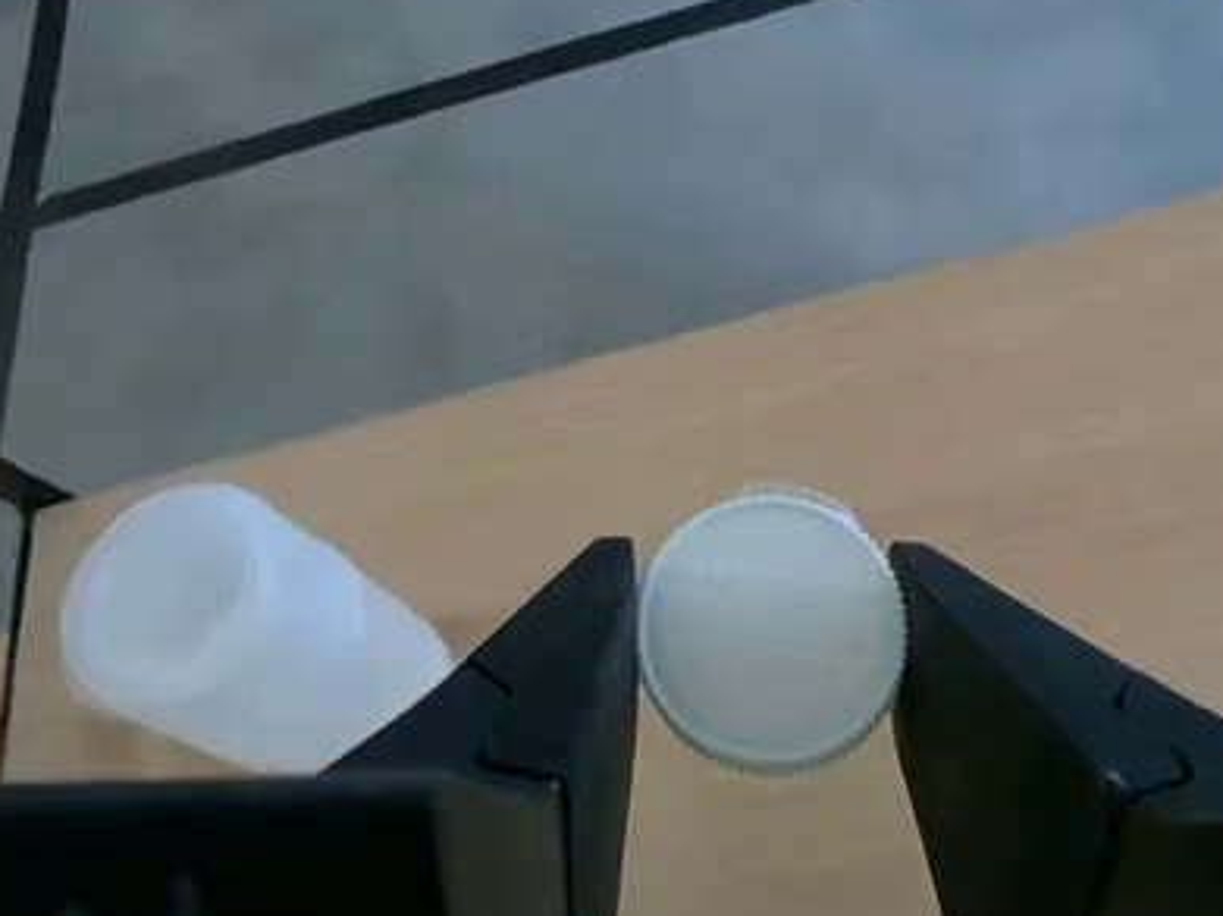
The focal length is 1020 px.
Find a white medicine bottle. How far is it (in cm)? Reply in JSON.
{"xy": [769, 635], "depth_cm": 9.7}
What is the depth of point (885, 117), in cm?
150.6
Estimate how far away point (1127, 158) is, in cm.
139.4
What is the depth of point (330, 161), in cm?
166.2
